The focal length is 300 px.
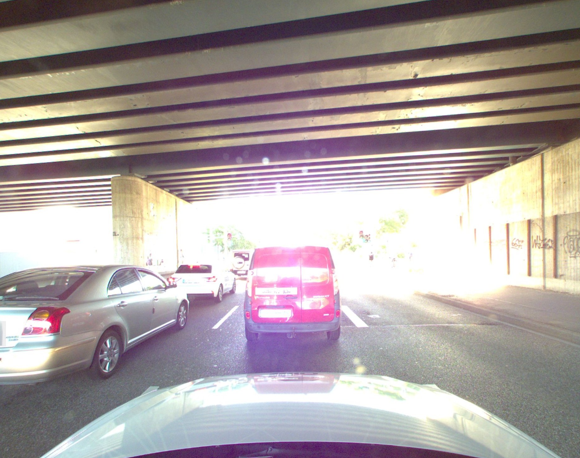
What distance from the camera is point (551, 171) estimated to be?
33.4 feet

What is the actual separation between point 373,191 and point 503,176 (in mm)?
7326

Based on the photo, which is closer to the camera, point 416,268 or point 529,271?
point 529,271

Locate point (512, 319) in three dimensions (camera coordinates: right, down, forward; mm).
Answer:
(4889, 1974, 6540)

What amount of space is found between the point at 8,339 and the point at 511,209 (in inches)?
574

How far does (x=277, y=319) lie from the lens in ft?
16.8

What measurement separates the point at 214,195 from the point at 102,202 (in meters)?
7.79

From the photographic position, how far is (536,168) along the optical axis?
421 inches

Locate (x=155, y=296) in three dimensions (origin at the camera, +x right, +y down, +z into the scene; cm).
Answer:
(-233, 116, 516)

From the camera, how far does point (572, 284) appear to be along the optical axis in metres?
9.12

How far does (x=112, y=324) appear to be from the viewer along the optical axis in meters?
3.91

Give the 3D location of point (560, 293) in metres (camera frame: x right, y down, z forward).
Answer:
(8.20, 1.96, 9.11)

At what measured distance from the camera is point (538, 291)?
9.71m

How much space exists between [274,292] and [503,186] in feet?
38.3

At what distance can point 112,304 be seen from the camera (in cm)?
396

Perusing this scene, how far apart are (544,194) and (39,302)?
532 inches

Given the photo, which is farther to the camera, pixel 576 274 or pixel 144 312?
pixel 576 274

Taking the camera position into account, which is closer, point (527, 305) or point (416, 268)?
point (527, 305)

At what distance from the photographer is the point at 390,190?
1862 centimetres

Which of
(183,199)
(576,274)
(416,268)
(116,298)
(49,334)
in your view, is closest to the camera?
(49,334)

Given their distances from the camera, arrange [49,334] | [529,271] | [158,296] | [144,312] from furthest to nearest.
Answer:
[529,271] → [158,296] → [144,312] → [49,334]

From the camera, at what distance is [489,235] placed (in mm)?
13050

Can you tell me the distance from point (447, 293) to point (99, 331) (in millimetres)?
10240
